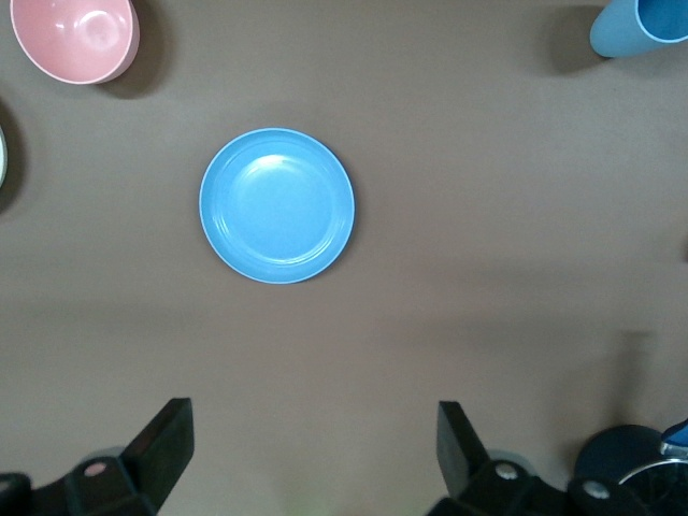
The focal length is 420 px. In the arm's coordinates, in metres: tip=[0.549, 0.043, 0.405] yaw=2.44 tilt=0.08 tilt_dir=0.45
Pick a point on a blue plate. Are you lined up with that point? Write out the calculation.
Blue plate: at (275, 203)
Going straight down, the gripper lands at: (344, 248)
Offset right in the picture ~ -0.090 m
Offset up in the picture ~ 0.061 m
Picture right, in the arm's axes = (cos(yaw), sin(yaw)) = (cos(2.44), sin(2.44)) = (-0.764, 0.645)
Picture up, in the arm's axes = (-sin(yaw), cos(yaw)) = (-0.645, -0.764)
Move = offset right * picture right + offset up * picture up = -0.090 * (-0.764, 0.645) + 0.061 * (-0.645, -0.764) = (0.029, -0.105) m
Goal = tip + move = (0.549, 0.043) + (0.029, -0.105) = (0.578, -0.062) m
Distance to move = sqrt(0.029**2 + (-0.105)**2) = 0.109 m
Lined up (within 0.02 m)? 0.109 >= 0.02, so no
